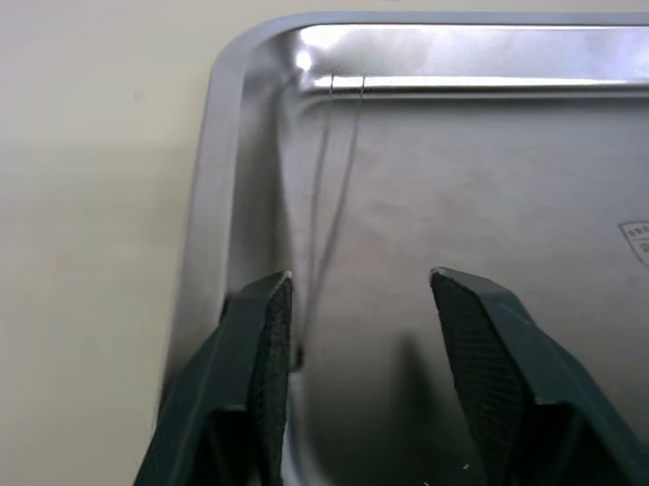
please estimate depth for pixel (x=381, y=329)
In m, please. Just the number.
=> 0.11
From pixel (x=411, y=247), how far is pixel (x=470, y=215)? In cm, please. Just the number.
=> 3
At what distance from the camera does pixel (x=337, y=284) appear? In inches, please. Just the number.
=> 5
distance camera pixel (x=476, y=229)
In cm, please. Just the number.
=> 13
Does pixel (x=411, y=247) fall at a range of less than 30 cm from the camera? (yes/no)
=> Yes.
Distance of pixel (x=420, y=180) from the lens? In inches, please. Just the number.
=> 6
